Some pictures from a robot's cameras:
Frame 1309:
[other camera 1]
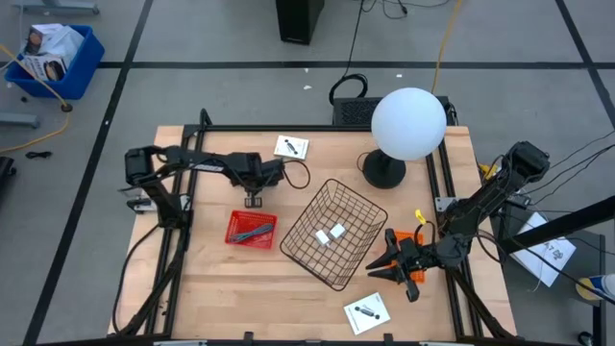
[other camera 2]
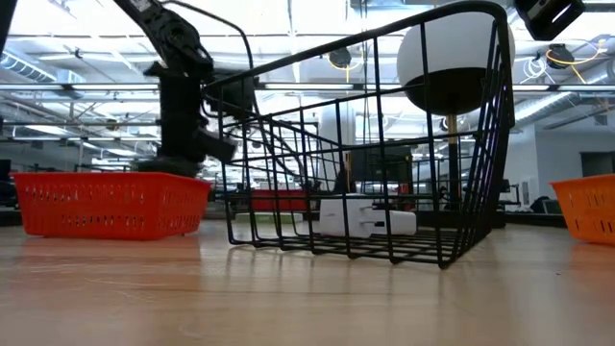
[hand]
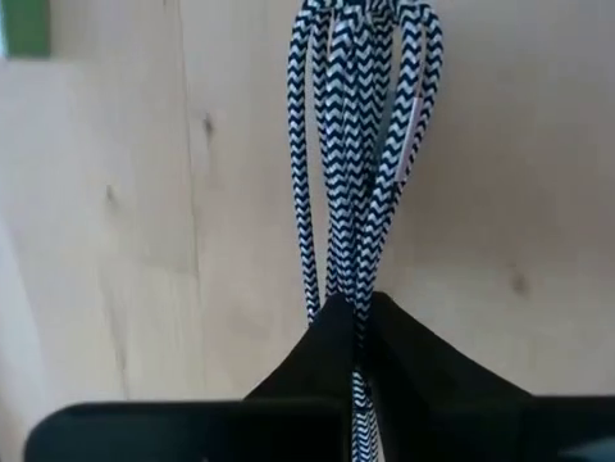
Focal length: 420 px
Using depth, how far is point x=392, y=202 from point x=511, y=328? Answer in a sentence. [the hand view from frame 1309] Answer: It's about 0.06 metres.
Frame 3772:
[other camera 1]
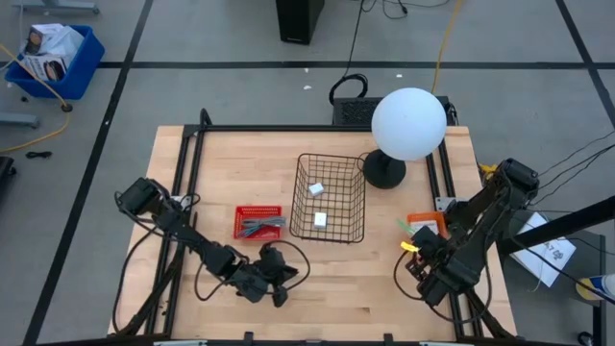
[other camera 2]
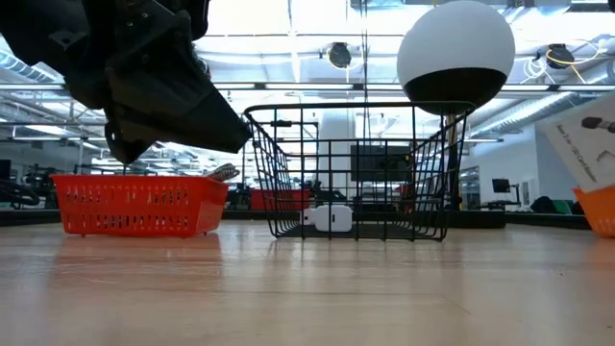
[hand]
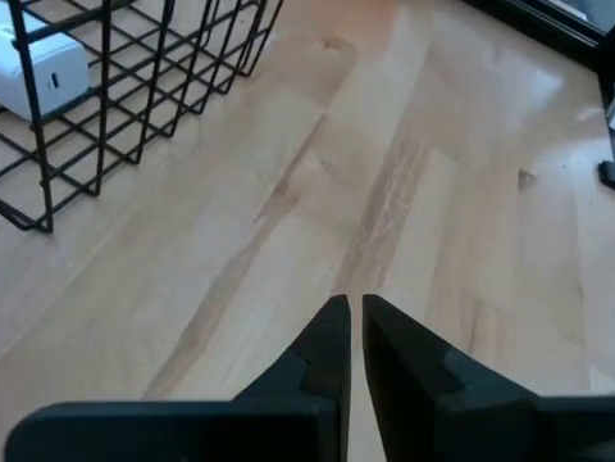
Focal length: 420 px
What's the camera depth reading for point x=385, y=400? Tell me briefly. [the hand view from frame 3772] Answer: 0.08 metres from the camera.
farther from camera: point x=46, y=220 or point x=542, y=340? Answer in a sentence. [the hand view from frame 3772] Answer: That's point x=542, y=340.
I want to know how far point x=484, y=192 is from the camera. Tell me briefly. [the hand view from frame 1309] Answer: Estimated at 0.10 metres.
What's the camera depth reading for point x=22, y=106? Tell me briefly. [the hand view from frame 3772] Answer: About 0.18 metres.
